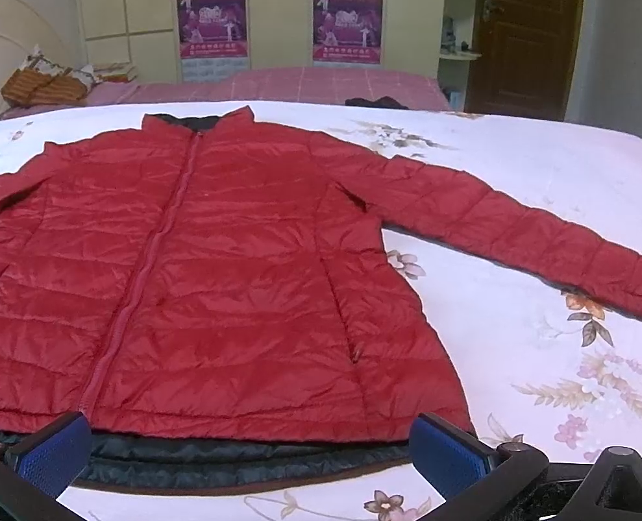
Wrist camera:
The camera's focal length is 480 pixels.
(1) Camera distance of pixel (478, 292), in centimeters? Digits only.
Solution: 44.2
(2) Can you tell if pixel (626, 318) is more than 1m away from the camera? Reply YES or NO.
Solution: NO
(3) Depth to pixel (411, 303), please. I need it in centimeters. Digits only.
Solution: 40.0
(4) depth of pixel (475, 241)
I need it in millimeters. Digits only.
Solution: 507
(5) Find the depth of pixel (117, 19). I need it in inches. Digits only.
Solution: 94.3
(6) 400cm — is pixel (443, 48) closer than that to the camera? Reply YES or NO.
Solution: YES
